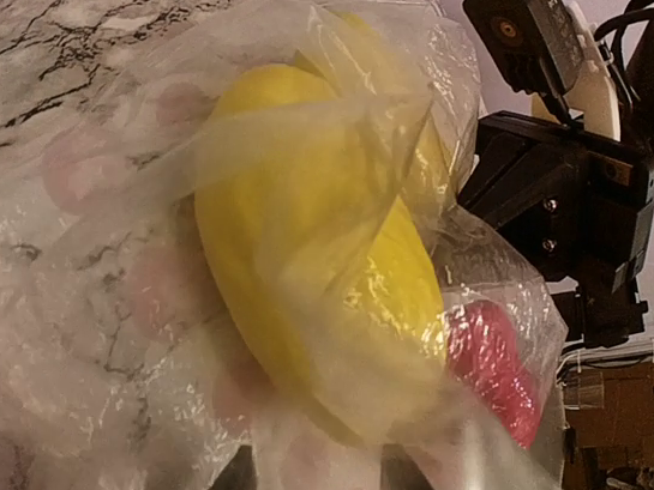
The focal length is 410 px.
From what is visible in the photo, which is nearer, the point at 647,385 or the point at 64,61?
the point at 64,61

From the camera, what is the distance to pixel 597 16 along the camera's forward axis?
1.400 feet

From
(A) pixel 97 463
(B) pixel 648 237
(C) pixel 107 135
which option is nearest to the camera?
(A) pixel 97 463

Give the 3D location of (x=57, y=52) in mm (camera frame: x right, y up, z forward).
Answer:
(-73, 53, 85)

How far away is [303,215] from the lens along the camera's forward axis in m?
0.094

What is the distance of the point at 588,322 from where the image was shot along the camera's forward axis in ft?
1.277

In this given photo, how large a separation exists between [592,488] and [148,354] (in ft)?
11.225

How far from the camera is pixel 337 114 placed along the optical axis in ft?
0.337

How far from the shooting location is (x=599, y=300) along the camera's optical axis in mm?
385

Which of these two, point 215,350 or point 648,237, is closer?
point 215,350

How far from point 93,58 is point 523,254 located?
7.50 inches

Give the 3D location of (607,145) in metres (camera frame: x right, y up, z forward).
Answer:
(0.123, 0.044, 0.145)

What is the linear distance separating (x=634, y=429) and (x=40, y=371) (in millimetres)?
2915

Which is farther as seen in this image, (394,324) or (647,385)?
(647,385)

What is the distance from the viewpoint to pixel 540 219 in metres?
0.162

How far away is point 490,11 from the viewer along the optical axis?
0.127m

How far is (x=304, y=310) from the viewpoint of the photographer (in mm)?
92

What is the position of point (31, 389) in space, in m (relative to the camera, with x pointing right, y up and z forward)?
(-0.065, -0.032, 0.069)

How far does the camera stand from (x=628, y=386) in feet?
5.841

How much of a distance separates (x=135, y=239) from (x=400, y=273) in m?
0.069

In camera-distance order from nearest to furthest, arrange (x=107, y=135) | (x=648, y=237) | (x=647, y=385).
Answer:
(x=107, y=135), (x=648, y=237), (x=647, y=385)

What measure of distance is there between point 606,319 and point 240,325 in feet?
1.430

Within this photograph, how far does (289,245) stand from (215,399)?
0.171ft
